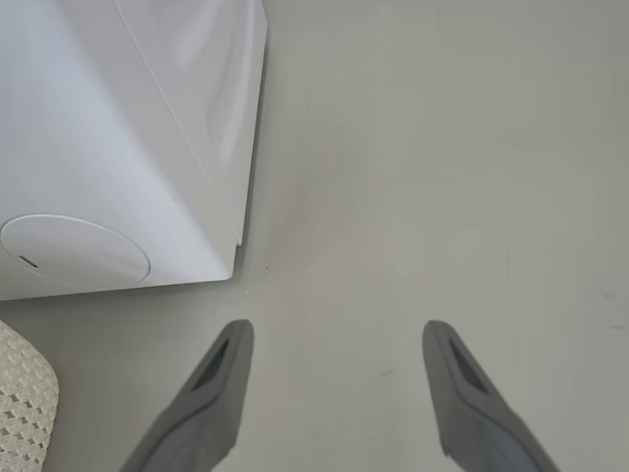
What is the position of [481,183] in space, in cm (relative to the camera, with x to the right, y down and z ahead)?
(15.2, -4.8, 39.7)

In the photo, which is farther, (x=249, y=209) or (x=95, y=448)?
(x=249, y=209)

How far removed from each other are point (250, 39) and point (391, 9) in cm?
21.3

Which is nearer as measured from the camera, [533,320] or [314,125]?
[533,320]

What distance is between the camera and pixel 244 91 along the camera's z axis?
445mm

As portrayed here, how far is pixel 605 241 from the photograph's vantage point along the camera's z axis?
0.342m

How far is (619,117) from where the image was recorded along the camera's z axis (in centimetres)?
41.2

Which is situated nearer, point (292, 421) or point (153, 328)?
point (292, 421)

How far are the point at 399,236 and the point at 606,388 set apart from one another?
0.189m

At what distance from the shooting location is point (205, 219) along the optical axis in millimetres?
315

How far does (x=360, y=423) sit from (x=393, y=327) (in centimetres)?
7.7

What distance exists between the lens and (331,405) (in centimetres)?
30.9

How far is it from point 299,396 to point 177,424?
0.877 feet

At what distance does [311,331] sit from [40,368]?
21.2cm

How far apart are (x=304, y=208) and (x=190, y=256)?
128 mm

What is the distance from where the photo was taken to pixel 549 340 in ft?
1.006

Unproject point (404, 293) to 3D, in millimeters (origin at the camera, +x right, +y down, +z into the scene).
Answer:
(73, 47, 349)

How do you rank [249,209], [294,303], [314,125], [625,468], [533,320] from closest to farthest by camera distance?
1. [625,468]
2. [533,320]
3. [294,303]
4. [249,209]
5. [314,125]

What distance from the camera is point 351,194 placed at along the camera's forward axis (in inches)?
16.47

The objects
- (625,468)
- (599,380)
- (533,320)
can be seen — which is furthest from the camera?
(533,320)

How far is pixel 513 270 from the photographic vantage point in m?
0.343

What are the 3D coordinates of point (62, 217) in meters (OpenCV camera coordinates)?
(-0.170, -0.012, 0.293)

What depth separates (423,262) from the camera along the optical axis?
36.2 centimetres
